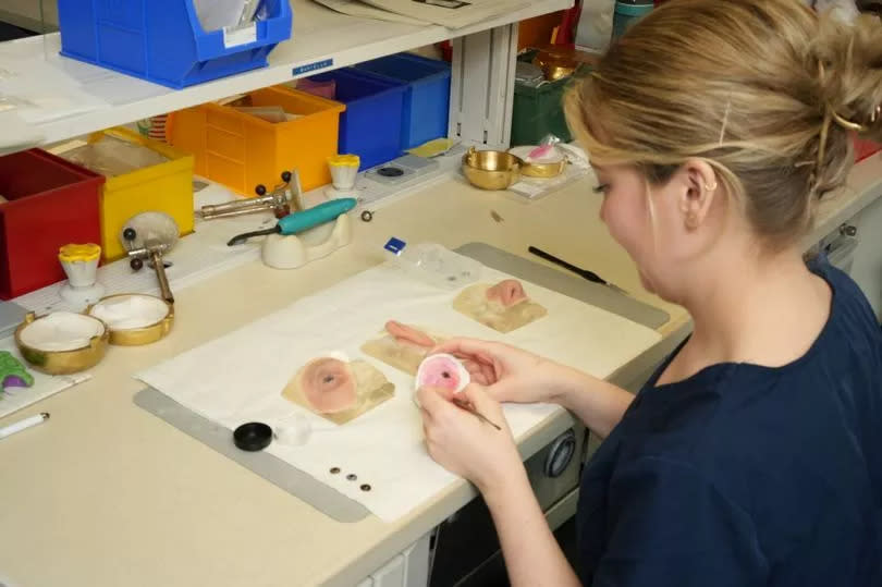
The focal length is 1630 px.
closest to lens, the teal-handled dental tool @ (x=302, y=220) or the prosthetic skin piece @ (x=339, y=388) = prosthetic skin piece
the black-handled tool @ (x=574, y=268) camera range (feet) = 7
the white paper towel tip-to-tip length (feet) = 2
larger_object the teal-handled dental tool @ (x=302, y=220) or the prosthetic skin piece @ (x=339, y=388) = teal-handled dental tool
